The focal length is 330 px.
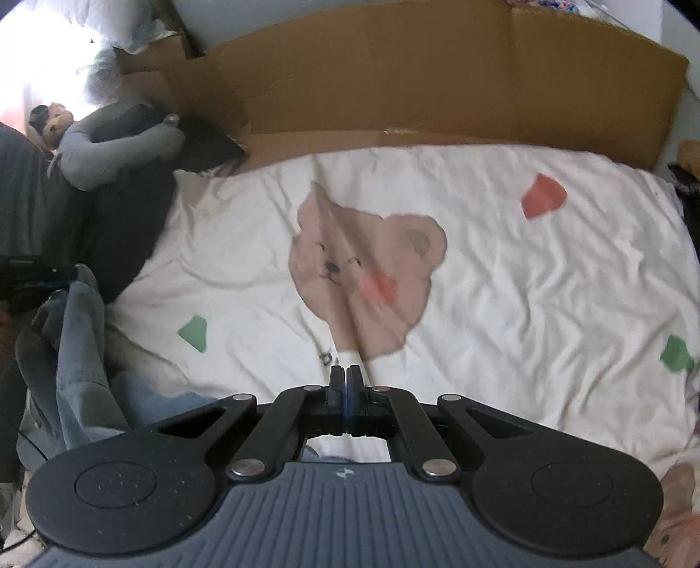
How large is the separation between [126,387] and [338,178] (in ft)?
1.253

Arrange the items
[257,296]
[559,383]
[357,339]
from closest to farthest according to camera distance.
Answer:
1. [559,383]
2. [357,339]
3. [257,296]

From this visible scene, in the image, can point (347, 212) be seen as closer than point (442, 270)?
No

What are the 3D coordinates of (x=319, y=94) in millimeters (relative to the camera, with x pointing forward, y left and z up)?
(468, 52, 344)

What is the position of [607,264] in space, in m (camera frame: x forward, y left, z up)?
(0.258, -0.270, 0.035)

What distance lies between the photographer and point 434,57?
337 millimetres

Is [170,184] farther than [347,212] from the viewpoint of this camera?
Yes

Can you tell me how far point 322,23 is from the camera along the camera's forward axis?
1.126 ft

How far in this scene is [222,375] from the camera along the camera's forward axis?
32.1cm

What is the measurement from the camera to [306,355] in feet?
1.006

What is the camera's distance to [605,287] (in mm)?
250

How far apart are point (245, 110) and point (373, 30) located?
331mm

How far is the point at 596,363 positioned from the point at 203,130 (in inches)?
29.57

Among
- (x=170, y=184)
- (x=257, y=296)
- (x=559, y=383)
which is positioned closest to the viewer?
(x=559, y=383)

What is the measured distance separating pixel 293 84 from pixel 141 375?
51.4 centimetres

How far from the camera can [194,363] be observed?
1.104 ft

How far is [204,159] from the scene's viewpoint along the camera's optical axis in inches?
20.56

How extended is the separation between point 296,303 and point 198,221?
0.799ft

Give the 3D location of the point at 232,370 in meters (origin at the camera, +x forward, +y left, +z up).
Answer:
(0.320, 0.124, -0.078)

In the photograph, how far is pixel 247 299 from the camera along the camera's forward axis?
36.0 centimetres

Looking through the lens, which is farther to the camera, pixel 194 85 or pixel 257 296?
pixel 194 85

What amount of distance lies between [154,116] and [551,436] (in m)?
0.813

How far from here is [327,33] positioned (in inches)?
14.05
